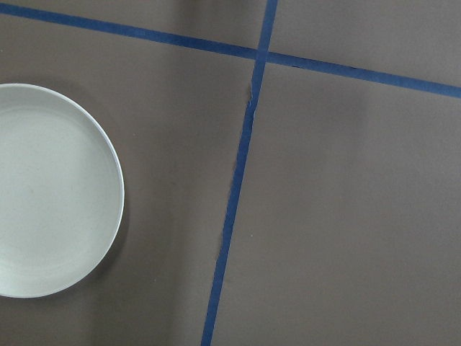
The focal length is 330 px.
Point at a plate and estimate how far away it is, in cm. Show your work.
Pixel: (50, 190)
Edge pixels: (62, 95), (62, 290)
Size in the image = 290 - 95 = 195 px
Actual size: about 18.7 cm
Depth = focal length * actual size / size in the image = 330 * 18.7 / 195 = 31.6 cm
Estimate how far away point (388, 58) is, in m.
0.31
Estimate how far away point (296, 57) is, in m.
0.32
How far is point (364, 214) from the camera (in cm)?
32.5
